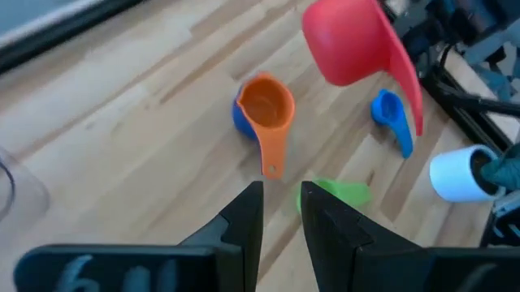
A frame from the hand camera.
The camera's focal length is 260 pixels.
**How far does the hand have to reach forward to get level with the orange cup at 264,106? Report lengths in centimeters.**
30.6

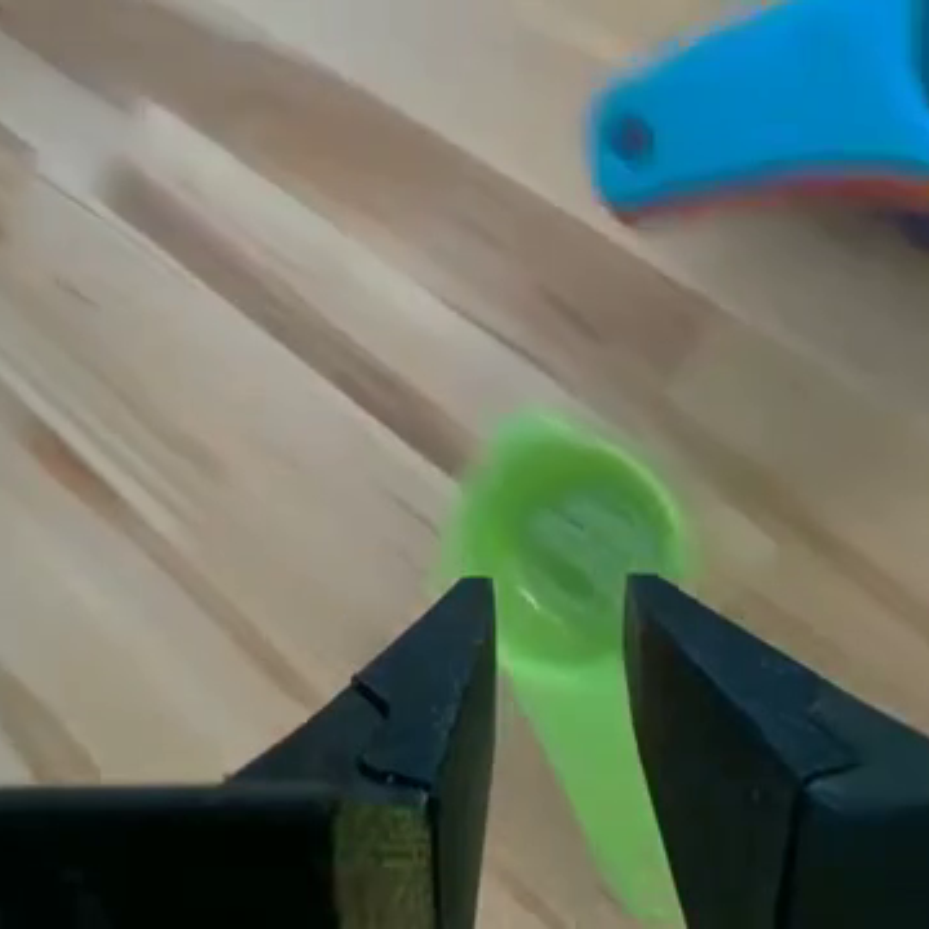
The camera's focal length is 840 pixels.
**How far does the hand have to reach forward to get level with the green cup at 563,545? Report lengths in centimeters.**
12.7

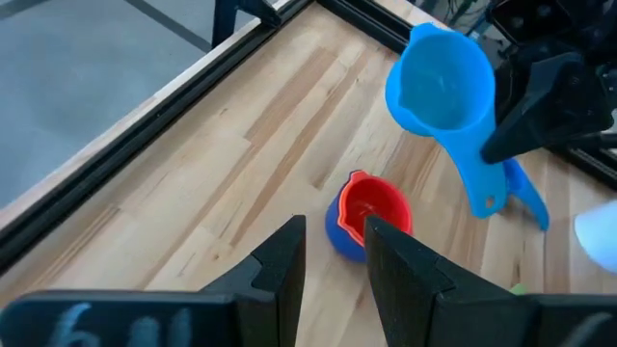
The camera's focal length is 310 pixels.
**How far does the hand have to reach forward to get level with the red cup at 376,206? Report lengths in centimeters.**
22.7

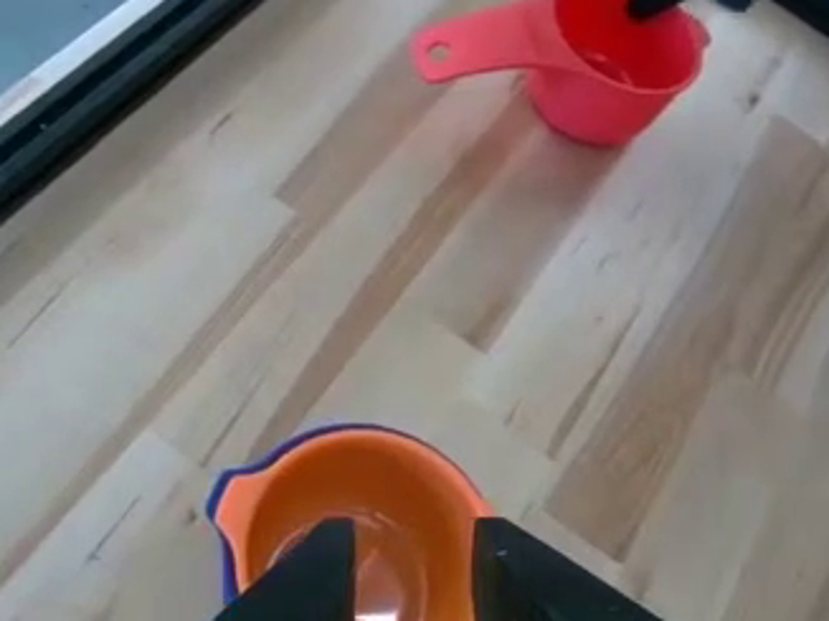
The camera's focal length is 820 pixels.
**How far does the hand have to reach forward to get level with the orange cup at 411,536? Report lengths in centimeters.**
14.1

